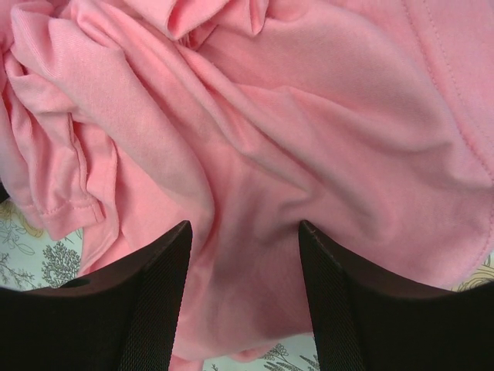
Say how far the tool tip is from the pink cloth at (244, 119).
About 52 millimeters
